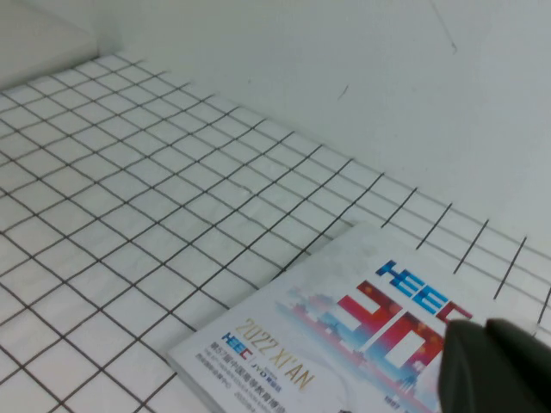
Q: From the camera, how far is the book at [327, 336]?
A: 47.2 cm
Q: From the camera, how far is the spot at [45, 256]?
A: 51.2 cm
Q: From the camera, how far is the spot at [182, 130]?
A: 71.7 cm
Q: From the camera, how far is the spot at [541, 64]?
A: 53.8 cm
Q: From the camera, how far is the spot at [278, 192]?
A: 64.6 cm
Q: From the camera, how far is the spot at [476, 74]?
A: 57.9 cm
